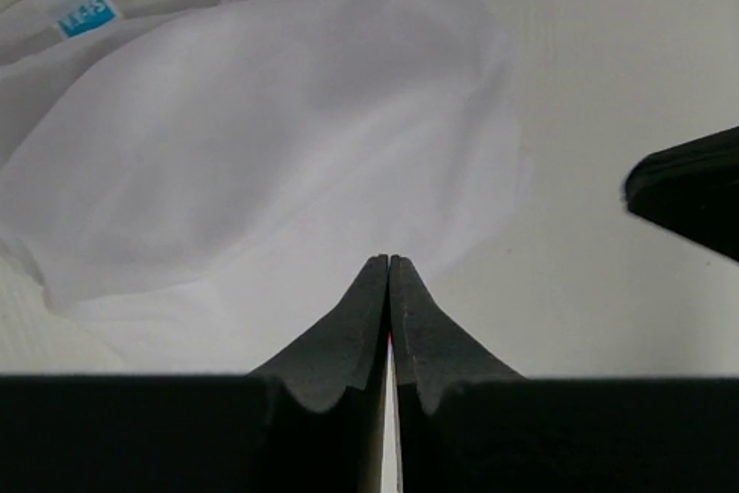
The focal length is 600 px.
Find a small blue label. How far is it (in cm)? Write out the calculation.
Position in the image: (95, 12)
Endpoints: (58, 25), (111, 5)
Size in pixels = √((111 - 58)² + (25 - 5)²) = 57 px
True size ≈ 2.2 cm
Depth = focal length × true size / size in pixels = 600 × 2.2 / 57 = 23.2 cm
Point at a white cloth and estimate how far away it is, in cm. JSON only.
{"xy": [294, 113], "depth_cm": 23.4}
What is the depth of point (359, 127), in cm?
24.1
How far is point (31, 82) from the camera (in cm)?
21.4
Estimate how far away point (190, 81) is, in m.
0.22
